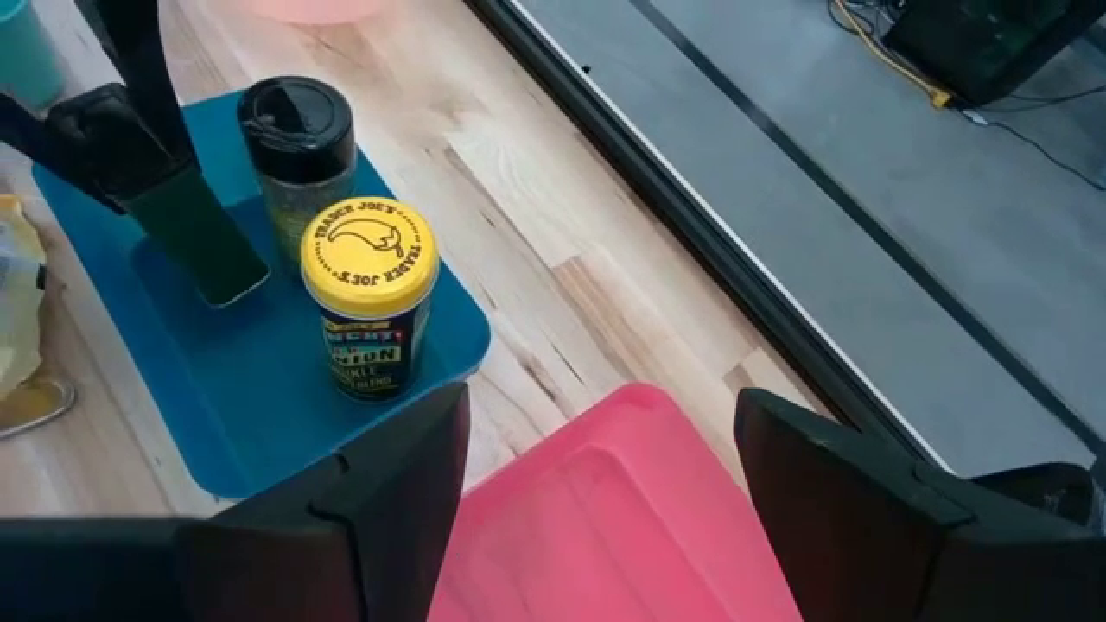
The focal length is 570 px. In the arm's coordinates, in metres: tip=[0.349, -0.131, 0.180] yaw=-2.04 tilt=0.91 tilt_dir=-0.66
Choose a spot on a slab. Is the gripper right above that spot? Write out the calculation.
Slab: pixel (199, 242)
Where the gripper would land: (484, 550)
Gap right in the image ≈ -0.142 m
Gap up in the image ≈ 0.114 m
Image right, in the arm's axes = (cos(yaw), sin(yaw)) = (cos(-2.04), sin(-2.04)) = (-0.452, -0.892)
Image up, in the arm's axes = (-sin(yaw), cos(yaw)) = (0.892, -0.452)
Move = gap right × image right + gap up × image up = -0.142 × (-0.452, -0.892) + 0.114 × (0.892, -0.452) = (0.166, 0.075) m
Target = tip + move = (0.349, -0.131) + (0.166, 0.075) = (0.515, -0.056) m
Distance to move = √(0.166² + 0.075²) = 0.182 m
Lined up (within 0.02 m)? 0.182 ≥ 0.02, so no
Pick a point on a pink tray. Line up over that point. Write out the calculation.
Pink tray: pixel (605, 519)
Where the gripper would land: (484, 550)
Gap right in the image ≈ 0.062 m
Gap up in the image ≈ 0.017 m
Image right, in the arm's axes = (cos(yaw), sin(yaw)) = (cos(-2.04), sin(-2.04)) = (-0.452, -0.892)
Image up, in the arm's axes = (-sin(yaw), cos(yaw)) = (0.892, -0.452)
Move = gap right × image right + gap up × image up = 0.062 × (-0.452, -0.892) + 0.017 × (0.892, -0.452) = (-0.013, -0.063) m
Target = tip + move = (0.349, -0.131) + (-0.013, -0.063) = (0.336, -0.194) m
Distance to move = √((-0.013)² + (-0.063)²) = 0.064 m
Already lined up (within 0.02 m)? 0.064 ≥ 0.02, so no
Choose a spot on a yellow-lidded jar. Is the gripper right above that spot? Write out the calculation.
Yellow-lidded jar: pixel (367, 294)
Where the gripper would land: (484, 550)
Gap right in the image ≈ -0.060 m
Gap up in the image ≈ 0.067 m
Image right, in the arm's axes = (cos(yaw), sin(yaw)) = (cos(-2.04), sin(-2.04)) = (-0.452, -0.892)
Image up, in the arm's axes = (-sin(yaw), cos(yaw)) = (0.892, -0.452)
Move = gap right × image right + gap up × image up = -0.060 × (-0.452, -0.892) + 0.067 × (0.892, -0.452) = (0.087, 0.023) m
Target = tip + move = (0.349, -0.131) + (0.087, 0.023) = (0.436, -0.108) m
Distance to move = √(0.087² + 0.023²) = 0.090 m
Lined up (within 0.02 m)? 0.090 ≥ 0.02, so no
